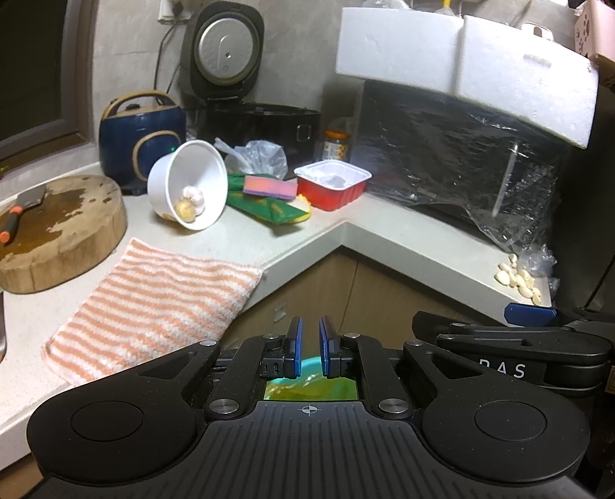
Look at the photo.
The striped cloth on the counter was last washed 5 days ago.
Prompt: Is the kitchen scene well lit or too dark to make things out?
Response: The scene is well lit, and the things on the counter are easy to make out.

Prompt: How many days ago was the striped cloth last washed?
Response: The striped cloth was last washed 5 days ago.

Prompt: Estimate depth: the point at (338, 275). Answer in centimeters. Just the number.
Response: 59.7

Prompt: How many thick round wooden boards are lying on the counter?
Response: One

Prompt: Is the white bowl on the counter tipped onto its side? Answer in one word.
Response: Yes

